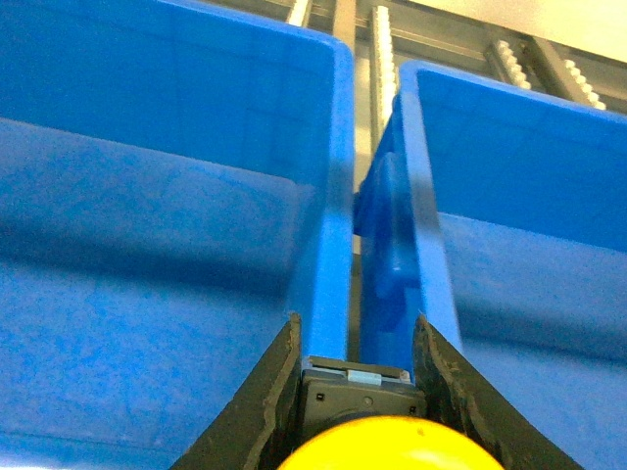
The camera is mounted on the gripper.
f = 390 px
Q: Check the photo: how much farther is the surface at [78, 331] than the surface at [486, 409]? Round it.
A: 23 centimeters
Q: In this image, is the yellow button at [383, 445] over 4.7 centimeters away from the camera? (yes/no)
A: yes
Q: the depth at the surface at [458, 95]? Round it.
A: 35 centimeters
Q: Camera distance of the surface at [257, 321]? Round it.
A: 33 centimeters
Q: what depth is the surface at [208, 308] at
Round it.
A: 33 centimeters
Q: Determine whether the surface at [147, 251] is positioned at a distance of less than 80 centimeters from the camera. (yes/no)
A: yes
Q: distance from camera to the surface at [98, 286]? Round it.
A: 32 centimeters
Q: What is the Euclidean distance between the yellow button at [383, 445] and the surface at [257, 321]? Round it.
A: 27 centimeters
